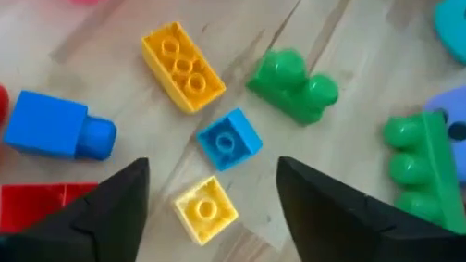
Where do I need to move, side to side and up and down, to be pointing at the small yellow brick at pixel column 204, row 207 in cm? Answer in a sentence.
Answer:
You point straight at the small yellow brick at pixel column 204, row 207 after moving 0.0 centimeters to the left and 6.8 centimeters down.
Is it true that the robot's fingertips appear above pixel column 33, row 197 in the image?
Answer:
Yes.
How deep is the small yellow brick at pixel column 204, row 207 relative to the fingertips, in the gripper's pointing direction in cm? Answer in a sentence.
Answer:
The remaining forward travel before the fingers are even with the small yellow brick at pixel column 204, row 207 is 6.8 centimeters.
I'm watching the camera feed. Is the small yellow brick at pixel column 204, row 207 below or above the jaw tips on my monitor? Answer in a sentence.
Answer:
In the photo, the small yellow brick at pixel column 204, row 207 is below the jaw tips.
